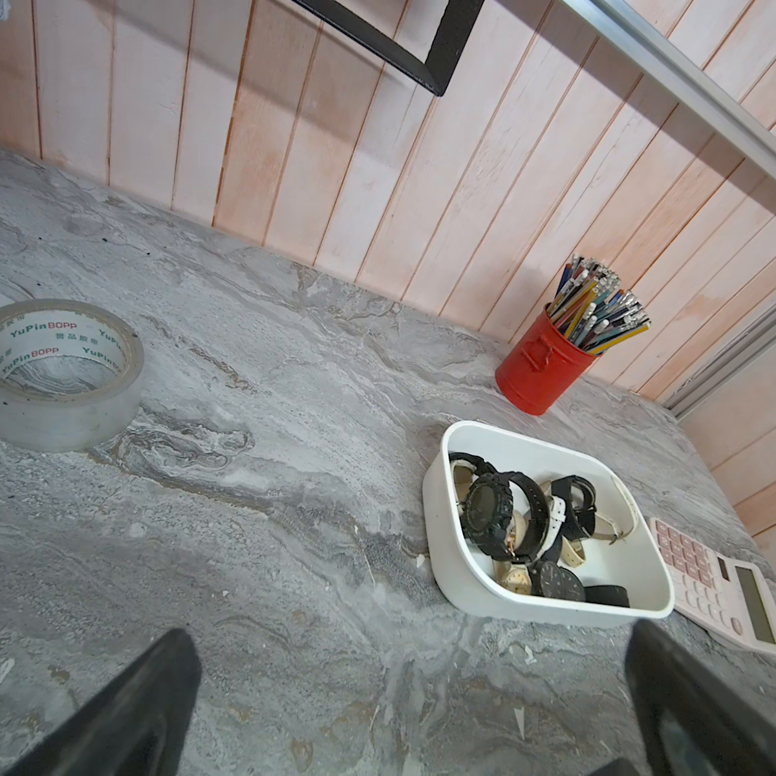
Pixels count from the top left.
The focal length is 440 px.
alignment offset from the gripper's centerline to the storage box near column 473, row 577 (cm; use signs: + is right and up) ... (4, -16)
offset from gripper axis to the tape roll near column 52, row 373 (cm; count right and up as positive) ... (-27, -5)
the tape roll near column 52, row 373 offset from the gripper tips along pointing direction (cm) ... 24
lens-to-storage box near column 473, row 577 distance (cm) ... 32
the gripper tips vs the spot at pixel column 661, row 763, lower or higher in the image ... higher
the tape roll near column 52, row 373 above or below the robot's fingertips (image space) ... above
